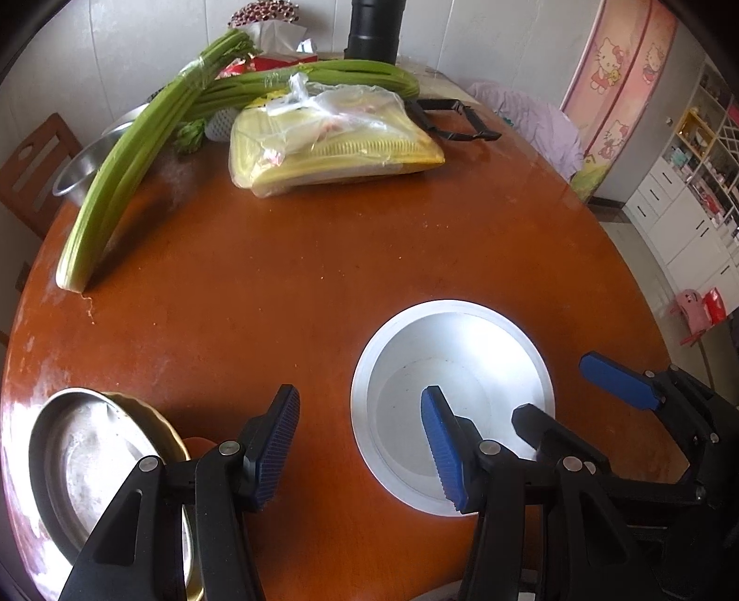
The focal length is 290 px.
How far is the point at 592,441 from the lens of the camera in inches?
6.45

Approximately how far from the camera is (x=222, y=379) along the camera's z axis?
16.6 cm

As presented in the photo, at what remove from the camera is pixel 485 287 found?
0.228 m

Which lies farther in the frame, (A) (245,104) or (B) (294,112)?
(A) (245,104)

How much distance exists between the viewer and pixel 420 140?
263mm

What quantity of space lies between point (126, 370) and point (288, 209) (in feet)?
0.648

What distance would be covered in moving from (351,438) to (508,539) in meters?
0.128

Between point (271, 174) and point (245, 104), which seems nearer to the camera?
point (271, 174)

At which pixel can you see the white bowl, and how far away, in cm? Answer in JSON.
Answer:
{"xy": [467, 371], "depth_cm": 17.6}

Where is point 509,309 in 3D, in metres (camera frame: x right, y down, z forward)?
(0.116, 0.006, 0.220)

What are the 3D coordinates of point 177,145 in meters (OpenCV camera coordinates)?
(-0.261, -0.218, 0.290)

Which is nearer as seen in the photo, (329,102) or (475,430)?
(475,430)

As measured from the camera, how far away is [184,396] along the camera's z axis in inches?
6.13

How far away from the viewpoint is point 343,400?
170 mm

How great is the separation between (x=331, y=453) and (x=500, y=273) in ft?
0.656

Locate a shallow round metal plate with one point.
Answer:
(83, 470)

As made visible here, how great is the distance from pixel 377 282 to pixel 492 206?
0.575 ft

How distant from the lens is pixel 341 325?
0.196m

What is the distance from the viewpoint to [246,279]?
0.207 meters
